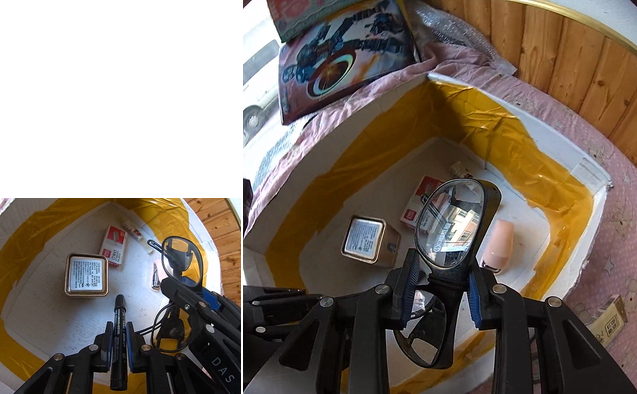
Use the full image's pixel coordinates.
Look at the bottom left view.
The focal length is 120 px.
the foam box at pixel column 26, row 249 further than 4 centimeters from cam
yes
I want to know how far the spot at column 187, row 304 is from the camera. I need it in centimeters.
It's 8.1 centimeters away.
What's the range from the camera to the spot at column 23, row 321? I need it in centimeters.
The camera is 11.8 centimeters from the spot at column 23, row 321.
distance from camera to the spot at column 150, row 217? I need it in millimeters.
The depth is 186 millimeters.
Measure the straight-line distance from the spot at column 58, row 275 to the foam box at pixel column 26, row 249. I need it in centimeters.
It's about 6.5 centimeters.
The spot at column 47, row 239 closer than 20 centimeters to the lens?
yes
